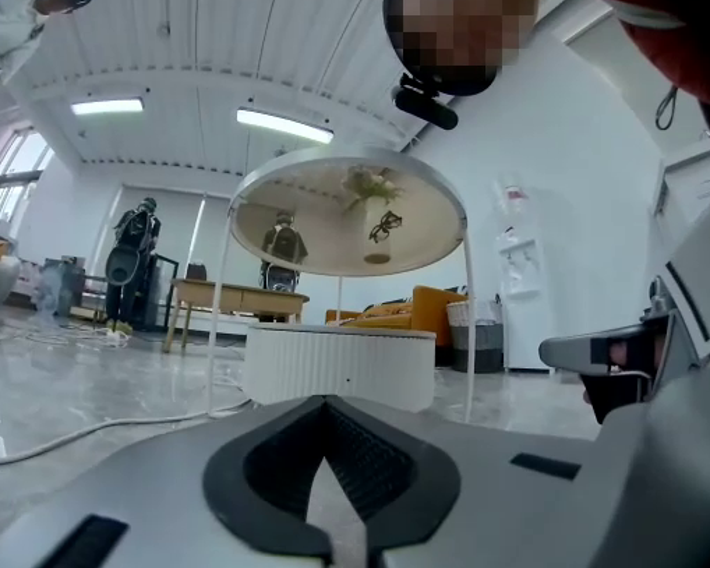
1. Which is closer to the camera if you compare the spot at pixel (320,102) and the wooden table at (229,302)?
The wooden table at (229,302).
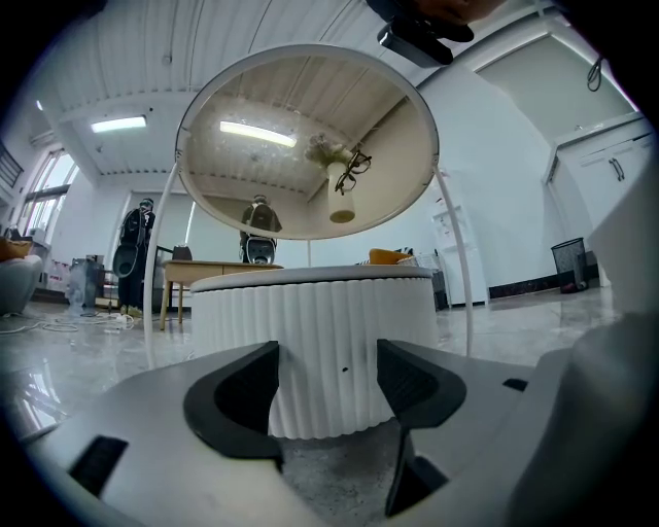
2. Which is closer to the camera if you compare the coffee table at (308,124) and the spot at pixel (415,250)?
The coffee table at (308,124).
